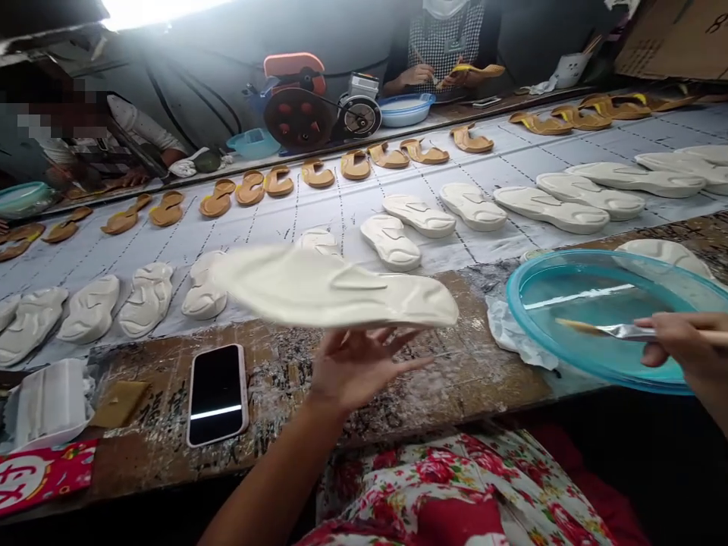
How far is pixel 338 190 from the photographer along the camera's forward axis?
0.753 m

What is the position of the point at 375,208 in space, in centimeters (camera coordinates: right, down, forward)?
(3.1, -23.0, 65.7)

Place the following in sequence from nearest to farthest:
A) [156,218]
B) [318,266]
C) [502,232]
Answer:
[318,266] → [502,232] → [156,218]

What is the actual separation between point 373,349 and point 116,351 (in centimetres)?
47.4

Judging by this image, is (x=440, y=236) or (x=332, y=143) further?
(x=332, y=143)

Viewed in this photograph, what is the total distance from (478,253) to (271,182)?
74.2cm

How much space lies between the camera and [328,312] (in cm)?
20.1

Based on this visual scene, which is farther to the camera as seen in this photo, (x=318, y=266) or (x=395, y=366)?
(x=395, y=366)

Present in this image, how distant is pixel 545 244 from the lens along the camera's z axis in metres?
0.486

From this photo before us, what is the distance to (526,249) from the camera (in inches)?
19.15

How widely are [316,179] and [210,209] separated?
0.366 m

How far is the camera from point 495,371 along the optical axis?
313 mm

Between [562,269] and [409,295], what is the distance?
281mm

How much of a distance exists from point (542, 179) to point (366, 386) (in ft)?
2.395

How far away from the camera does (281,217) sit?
2.291 ft

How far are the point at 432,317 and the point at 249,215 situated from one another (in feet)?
2.330

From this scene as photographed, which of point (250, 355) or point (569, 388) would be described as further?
point (250, 355)

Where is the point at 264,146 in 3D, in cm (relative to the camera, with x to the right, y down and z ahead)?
(-40.0, -67.5, 97.2)

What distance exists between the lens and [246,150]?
0.978 m

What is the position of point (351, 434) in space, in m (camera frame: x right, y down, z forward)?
(-0.015, 0.256, 0.290)

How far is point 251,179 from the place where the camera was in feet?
2.946

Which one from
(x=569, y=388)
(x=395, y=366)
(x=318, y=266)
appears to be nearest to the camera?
(x=318, y=266)

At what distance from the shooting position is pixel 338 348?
0.251m
